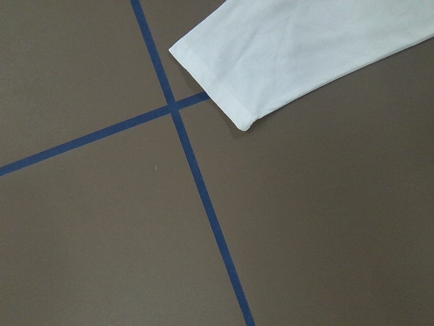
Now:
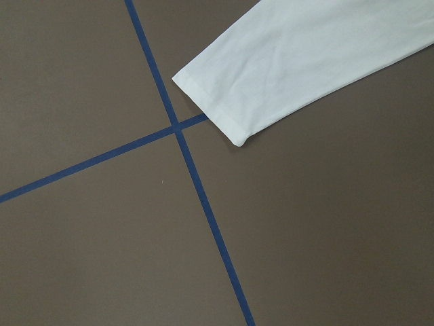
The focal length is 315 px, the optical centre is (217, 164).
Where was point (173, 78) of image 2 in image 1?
[170, 49]
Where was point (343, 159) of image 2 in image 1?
[358, 148]
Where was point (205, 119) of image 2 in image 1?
[206, 99]
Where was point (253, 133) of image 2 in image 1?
[261, 116]
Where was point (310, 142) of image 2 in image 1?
[323, 128]
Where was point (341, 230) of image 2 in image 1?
[352, 226]
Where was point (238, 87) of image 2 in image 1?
[245, 62]
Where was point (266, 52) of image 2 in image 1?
[278, 23]
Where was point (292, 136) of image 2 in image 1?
[304, 121]
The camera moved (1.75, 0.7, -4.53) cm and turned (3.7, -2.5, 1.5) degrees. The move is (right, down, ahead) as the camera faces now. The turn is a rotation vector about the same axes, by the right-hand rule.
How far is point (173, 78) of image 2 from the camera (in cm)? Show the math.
Match in image 1: (170, 49)
Lens distortion: small
Corrected for the turn = (170, 49) rotated by (-3.7, 2.5, -1.5) degrees = (182, 73)
Parallax in x = 182 - 173 = 9 px, too small to triangulate
Depth by eye ~ 41.4 cm
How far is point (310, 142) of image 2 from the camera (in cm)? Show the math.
Match in image 1: (323, 128)
Lens distortion: small
Corrected for the turn = (323, 128) rotated by (-3.7, 2.5, -1.5) degrees = (337, 145)
Parallax in x = 337 - 310 = 27 px
Pixels from centre = 337 - 217 = 120 px
Depth = (focal length * move right - pixels from centre * move ahead) / parallax = (315 * 1.75 - 120 * (-4.53)) / 27 = (551.25 - (-543.6)) / 27 = 1094.85 / 27 = 40.5 cm
